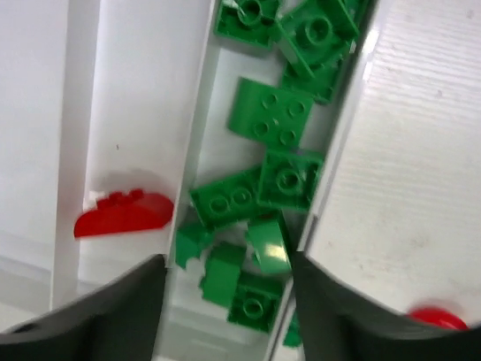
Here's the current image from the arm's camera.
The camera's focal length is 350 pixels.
Question: Is the tiny green lego @ (270, 115) more than 45 mm off the line the gripper points along? Yes or no?
Answer: no

Question: Compared to the tiny green lego @ (270, 115), is the small green brick @ (225, 263) down or up on screen?
Answer: down

